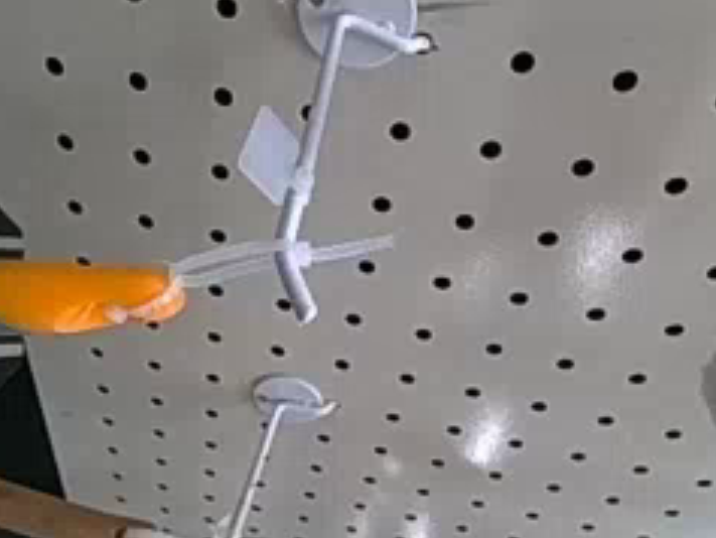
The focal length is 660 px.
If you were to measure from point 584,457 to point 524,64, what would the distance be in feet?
0.627

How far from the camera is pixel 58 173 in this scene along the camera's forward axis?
23.4 centimetres

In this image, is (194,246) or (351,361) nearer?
(194,246)

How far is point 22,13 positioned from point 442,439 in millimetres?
244

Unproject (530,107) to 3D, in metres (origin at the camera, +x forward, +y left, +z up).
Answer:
(0.200, -0.050, 0.047)

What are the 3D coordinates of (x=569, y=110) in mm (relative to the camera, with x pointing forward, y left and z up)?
(199, -60, 46)

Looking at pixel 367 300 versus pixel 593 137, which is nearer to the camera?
pixel 593 137

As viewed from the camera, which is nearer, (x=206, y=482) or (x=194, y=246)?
(x=194, y=246)

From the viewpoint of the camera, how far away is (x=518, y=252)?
0.770ft

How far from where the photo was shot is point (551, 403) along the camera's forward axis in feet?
0.934

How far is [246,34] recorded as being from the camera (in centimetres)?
19.3

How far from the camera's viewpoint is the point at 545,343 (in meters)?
0.262

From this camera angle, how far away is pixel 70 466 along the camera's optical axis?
377 millimetres

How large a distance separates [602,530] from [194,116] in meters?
0.290

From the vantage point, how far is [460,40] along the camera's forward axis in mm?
189

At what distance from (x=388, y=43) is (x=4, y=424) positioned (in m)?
0.352

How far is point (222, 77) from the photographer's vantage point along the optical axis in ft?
0.666
